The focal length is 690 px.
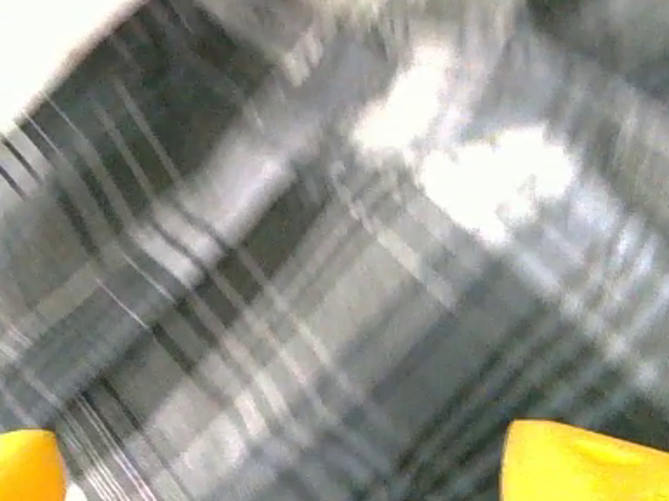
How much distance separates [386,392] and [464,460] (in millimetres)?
27

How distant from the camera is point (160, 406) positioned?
0.225 meters

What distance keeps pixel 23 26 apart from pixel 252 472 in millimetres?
227

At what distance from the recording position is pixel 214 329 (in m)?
0.225

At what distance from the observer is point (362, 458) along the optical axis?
0.664 ft

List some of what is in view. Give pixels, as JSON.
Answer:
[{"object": "grey plaid shirt", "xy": [404, 307]}]

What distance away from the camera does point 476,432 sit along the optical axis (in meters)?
0.197

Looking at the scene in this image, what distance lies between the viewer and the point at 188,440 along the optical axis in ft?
0.727

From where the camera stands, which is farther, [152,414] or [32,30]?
[32,30]

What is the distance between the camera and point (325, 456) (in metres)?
0.206

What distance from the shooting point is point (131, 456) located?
0.732 feet

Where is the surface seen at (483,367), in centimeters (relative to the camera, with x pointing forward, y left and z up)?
(20.1, -4.2, -3.3)

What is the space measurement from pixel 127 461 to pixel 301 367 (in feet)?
0.219

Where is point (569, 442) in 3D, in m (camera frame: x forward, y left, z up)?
(0.085, -0.027, -0.022)

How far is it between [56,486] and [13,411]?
0.162 metres

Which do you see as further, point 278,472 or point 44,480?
point 278,472

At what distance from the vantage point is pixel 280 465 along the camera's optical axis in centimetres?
21.2

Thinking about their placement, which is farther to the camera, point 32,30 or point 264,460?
point 32,30
